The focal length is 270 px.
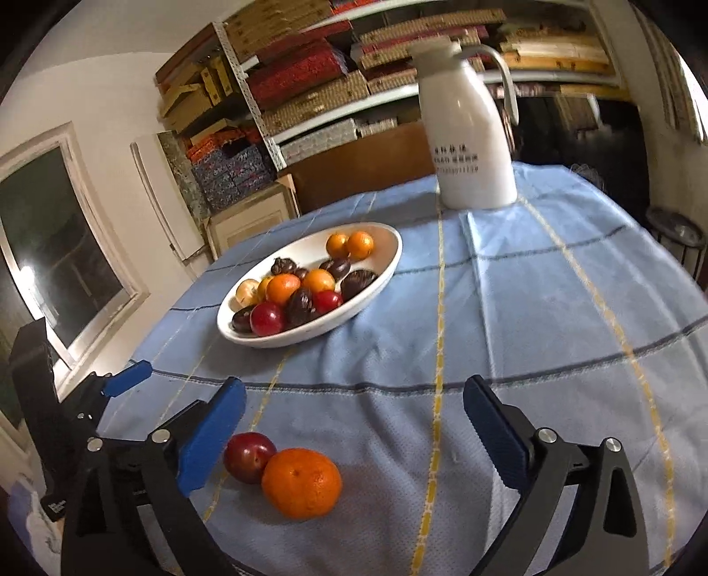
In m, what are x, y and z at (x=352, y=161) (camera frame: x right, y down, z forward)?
(-0.020, -0.637, 1.128)

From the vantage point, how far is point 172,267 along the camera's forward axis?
127.6cm

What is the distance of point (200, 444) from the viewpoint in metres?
0.068

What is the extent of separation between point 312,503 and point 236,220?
1.512 m

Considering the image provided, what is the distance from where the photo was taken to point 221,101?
1.072 meters

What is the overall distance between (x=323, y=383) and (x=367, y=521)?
12.2 cm

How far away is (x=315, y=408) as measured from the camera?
0.204 m

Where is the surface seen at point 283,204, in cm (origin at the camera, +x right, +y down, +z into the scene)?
(-35.7, -48.1, 125.3)

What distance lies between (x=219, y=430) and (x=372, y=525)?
0.342 ft

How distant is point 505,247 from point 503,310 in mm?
112

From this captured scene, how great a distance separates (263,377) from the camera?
10.03 inches

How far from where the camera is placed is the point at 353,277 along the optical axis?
0.284 metres

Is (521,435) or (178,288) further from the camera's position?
(178,288)

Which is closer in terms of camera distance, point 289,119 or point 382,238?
point 382,238

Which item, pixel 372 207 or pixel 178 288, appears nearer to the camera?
pixel 372 207

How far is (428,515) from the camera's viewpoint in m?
0.111

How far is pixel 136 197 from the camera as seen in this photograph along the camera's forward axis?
3.366ft
